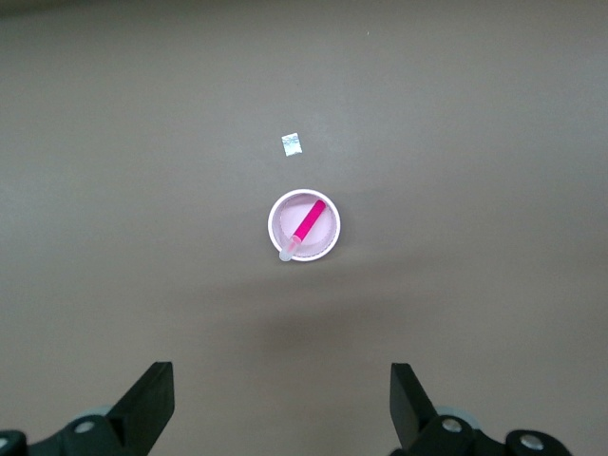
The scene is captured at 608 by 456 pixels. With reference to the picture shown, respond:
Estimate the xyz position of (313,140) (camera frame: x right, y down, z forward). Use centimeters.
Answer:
(0.9, -13.7, 54.7)

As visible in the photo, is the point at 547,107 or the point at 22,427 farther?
the point at 22,427

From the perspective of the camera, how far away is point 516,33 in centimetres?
52.9

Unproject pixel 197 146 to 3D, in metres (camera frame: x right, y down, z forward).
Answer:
(-0.164, -0.128, 0.550)

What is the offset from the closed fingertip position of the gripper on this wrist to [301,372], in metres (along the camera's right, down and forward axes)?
(0.002, 0.163, 0.423)

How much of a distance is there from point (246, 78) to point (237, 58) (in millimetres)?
32

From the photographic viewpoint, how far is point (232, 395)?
590mm

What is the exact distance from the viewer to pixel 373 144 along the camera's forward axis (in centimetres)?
54.7

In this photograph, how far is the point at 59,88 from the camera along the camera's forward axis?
54.2 cm

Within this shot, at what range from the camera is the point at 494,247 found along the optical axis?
566mm

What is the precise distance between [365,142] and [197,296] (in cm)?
35.0

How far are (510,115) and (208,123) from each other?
449 mm

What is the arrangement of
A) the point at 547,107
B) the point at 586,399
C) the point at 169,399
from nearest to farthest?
the point at 169,399, the point at 547,107, the point at 586,399

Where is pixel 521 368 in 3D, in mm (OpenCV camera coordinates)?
(343, 218, 585)

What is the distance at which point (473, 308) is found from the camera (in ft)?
1.885

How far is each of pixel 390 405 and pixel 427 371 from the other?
488mm

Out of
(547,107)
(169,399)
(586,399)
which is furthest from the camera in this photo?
(586,399)

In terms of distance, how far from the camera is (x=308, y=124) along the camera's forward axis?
545mm

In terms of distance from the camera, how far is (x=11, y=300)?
1.869 ft

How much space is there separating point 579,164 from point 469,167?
0.165m

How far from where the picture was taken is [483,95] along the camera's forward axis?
1.768 ft

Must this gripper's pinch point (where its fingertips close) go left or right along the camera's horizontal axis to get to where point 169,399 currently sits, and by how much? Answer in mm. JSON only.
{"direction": "left", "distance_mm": 45}

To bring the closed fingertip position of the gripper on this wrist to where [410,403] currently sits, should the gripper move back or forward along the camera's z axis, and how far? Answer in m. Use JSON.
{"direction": "back", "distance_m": 0.045}

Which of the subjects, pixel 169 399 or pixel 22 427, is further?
pixel 22 427

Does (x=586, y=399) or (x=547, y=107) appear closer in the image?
(x=547, y=107)

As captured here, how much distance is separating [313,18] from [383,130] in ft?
0.627

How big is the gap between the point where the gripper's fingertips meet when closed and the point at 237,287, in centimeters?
42.2
